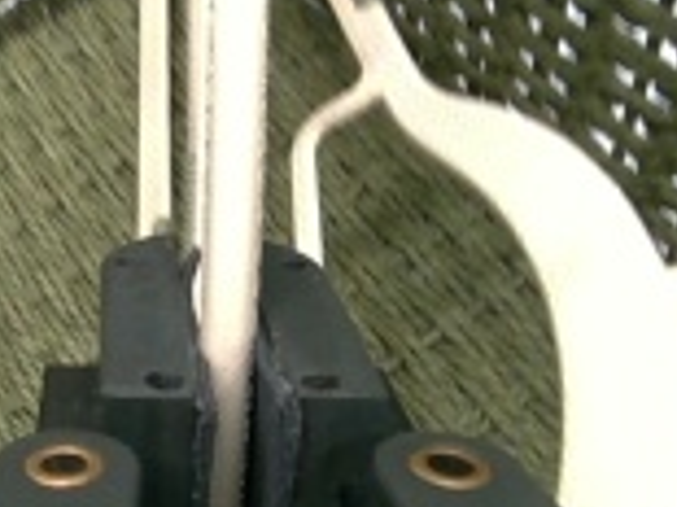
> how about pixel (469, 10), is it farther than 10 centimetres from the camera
Yes
